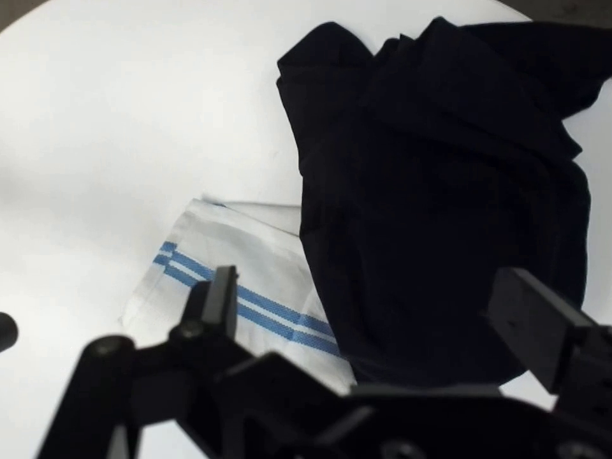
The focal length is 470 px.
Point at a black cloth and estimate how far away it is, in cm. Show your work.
Position in the image: (445, 187)
Endpoints: (302, 197), (589, 209)
Size in pixels = sqrt((589 - 302)**2 + (209 - 197)**2) = 287 px
True size ~ 20.1 cm
Distance = focal length * true size / size in pixels = 470 * 20.1 / 287 = 32.9 cm
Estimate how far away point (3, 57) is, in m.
0.469
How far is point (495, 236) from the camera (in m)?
0.309
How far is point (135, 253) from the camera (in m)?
0.466
